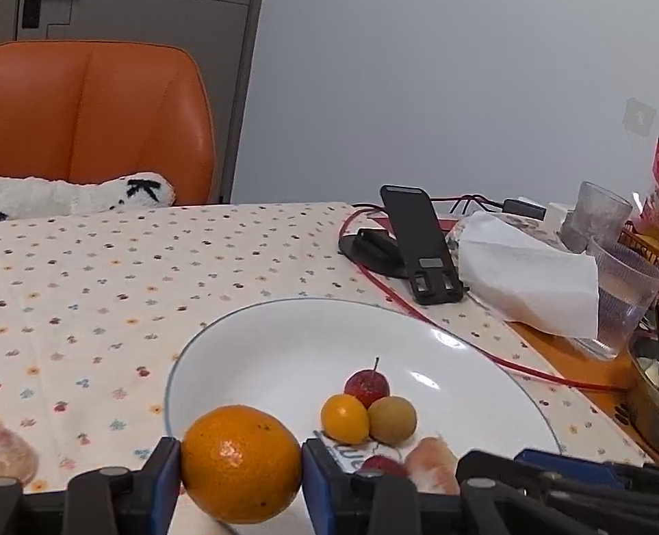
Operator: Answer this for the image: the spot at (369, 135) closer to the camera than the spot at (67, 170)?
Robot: No
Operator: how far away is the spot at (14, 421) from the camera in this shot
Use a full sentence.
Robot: The camera sees the spot at (14, 421) at a depth of 0.213 metres.
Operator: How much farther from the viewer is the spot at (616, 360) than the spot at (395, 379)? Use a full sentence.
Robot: The spot at (616, 360) is more remote from the camera than the spot at (395, 379) by 0.141 metres.
